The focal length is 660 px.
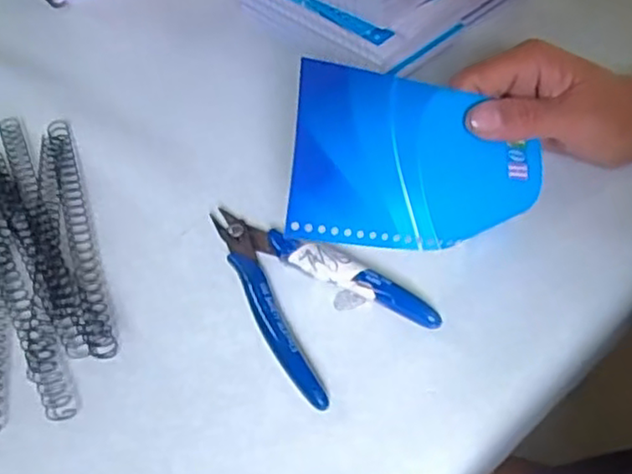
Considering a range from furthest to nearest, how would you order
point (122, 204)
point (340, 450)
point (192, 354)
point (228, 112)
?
point (228, 112)
point (122, 204)
point (192, 354)
point (340, 450)

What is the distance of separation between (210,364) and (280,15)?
0.767 feet

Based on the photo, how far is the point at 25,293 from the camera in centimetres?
31.7

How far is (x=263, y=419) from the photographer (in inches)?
11.19

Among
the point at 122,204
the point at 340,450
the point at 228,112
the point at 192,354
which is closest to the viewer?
the point at 340,450

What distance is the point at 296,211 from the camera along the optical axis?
28.7 centimetres

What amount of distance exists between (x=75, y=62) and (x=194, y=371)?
0.252m

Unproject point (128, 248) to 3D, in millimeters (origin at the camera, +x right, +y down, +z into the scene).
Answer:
(-97, 6, 340)

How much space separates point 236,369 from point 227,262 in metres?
0.058

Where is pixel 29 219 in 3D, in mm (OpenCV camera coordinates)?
(-151, -9, 345)

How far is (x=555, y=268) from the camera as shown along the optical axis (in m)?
0.334

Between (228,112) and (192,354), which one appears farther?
(228,112)

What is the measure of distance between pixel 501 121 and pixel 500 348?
0.106m

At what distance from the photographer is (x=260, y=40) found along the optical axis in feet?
1.527

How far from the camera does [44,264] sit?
32.9 centimetres

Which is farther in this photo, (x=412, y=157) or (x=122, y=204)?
(x=122, y=204)

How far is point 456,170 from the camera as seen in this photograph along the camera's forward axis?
1.064 ft

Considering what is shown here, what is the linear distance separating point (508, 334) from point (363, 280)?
0.233 ft

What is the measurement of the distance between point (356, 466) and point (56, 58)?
13.22 inches

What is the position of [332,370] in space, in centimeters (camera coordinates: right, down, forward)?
(0.7, 6.0, 29.7)

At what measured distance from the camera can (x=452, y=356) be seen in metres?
0.302

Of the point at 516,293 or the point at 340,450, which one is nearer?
the point at 340,450

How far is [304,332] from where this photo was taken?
309 millimetres
